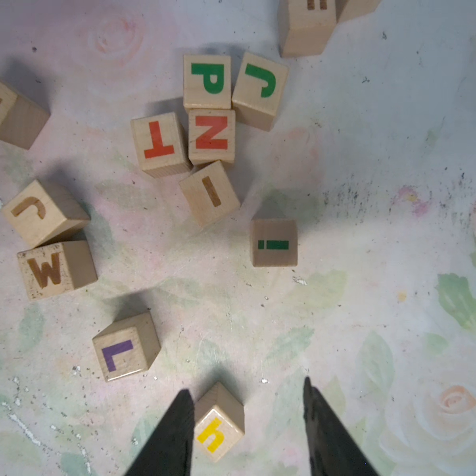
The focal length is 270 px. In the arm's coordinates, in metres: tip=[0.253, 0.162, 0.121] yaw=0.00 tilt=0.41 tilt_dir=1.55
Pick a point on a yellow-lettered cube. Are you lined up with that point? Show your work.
Yellow-lettered cube: pixel (219, 425)
Going straight down, the gripper lands at: (241, 307)
Error right in the picture ≈ -0.014 m
Error up in the picture ≈ -0.068 m
Picture right, in the arm's axes = (cos(yaw), sin(yaw)) = (cos(0.00), sin(0.00)) = (1.000, 0.000)
Picture up, in the arm's axes = (-sin(yaw), cos(yaw)) = (0.000, 1.000)
Move = error right × picture right + error up × picture up = -0.014 × (1.000, 0.000) + (-0.068) × (0.000, 1.000) = (-0.014, -0.068) m
New position = tip + move = (0.253, 0.162) + (-0.014, -0.068) = (0.239, 0.094) m
Distance to move = √((-0.014)² + (-0.068)²) = 0.069 m
Lined up (within 0.02 m)? 0.069 ≥ 0.02, so no
